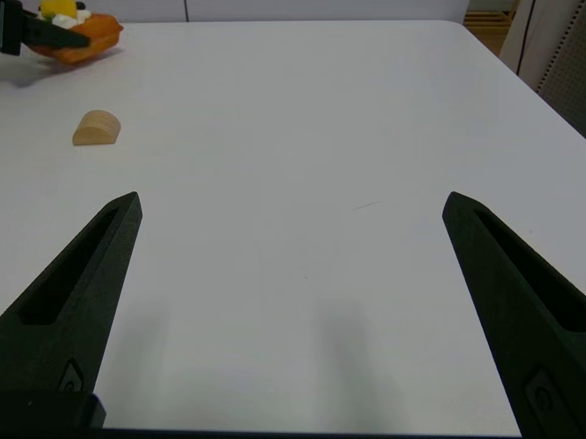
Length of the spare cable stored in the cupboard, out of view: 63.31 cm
What's the range from the camera to point <269, 112>, in cm? Answer: 38.3 cm
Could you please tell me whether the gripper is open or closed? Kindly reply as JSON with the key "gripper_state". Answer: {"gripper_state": "open"}
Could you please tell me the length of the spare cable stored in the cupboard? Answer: The spare cable is 63.31 cm long.
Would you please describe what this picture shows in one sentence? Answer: The picture shows a mostly bare white table seen between two dark gripper fingers, with a small rounded wooden block on the left and an orange object with some yellow and white on it in the top left corner.
Who's closer to the camera, point <228, 41> or the spot seen at <86, 33>? Answer: the spot seen at <86, 33>
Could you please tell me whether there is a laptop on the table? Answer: No, there isn't.
